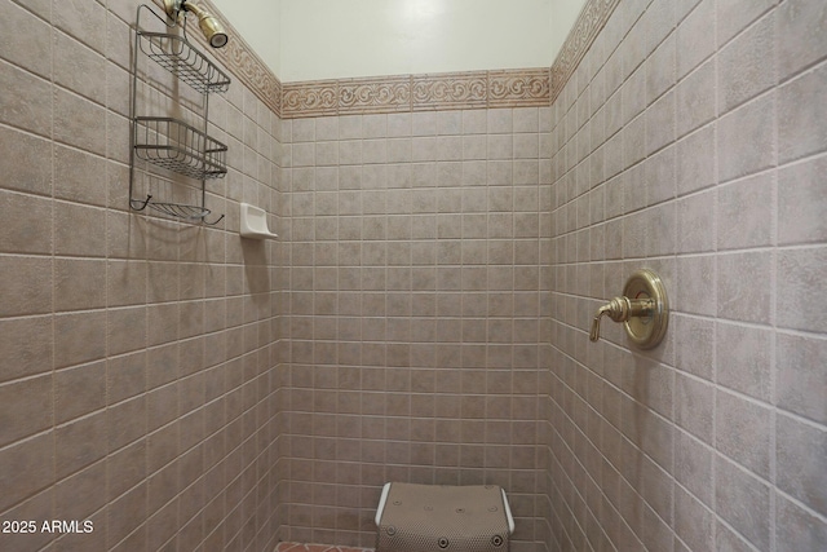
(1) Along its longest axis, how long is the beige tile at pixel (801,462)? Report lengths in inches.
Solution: 4.5 in
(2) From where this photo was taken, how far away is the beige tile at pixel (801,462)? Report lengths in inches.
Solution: 19.7 in
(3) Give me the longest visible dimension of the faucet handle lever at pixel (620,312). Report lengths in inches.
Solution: 4.6 in
